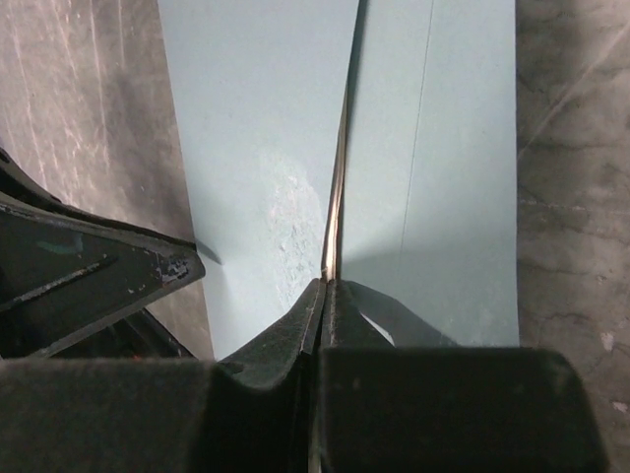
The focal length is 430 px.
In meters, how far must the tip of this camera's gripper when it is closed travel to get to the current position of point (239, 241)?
0.052

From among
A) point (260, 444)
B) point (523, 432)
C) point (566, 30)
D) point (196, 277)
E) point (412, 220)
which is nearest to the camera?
point (523, 432)

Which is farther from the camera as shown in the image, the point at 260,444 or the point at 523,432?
the point at 260,444

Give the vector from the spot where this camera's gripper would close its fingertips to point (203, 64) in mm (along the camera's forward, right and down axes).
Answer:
(8, -46, -80)

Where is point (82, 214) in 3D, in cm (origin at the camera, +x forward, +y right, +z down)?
(20.6, -10.8, -1.0)

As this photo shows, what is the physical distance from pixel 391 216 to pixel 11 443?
3.96 inches

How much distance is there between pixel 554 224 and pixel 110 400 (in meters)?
0.090

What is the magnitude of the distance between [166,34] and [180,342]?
0.693ft

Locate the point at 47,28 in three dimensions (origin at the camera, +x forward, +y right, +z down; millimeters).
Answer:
(270, -162, -127)

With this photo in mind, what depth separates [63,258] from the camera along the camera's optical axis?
0.577 feet

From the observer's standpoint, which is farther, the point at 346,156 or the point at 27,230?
the point at 27,230

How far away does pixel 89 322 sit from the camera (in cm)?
18.1

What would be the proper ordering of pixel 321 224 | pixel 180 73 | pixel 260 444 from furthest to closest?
pixel 180 73 → pixel 321 224 → pixel 260 444

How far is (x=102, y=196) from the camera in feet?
1.027

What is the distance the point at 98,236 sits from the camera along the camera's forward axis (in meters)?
0.179

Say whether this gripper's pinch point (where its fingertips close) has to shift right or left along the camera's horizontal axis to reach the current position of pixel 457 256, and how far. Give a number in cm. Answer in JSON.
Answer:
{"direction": "right", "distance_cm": 3.1}

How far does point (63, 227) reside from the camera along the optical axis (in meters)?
0.175

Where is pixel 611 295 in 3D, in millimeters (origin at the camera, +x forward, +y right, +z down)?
(87, 64, 13)

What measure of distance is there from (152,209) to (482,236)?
206 millimetres

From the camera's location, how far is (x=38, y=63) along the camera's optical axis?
1.004 ft

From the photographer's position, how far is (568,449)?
0.091ft

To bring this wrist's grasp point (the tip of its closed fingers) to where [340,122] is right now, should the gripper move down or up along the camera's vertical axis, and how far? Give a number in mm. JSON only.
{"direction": "up", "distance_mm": 50}

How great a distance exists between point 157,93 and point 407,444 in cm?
20.4

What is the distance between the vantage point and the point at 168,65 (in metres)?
0.176

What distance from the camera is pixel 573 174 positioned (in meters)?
0.084

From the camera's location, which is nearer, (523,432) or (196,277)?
(523,432)

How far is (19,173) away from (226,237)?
109 millimetres
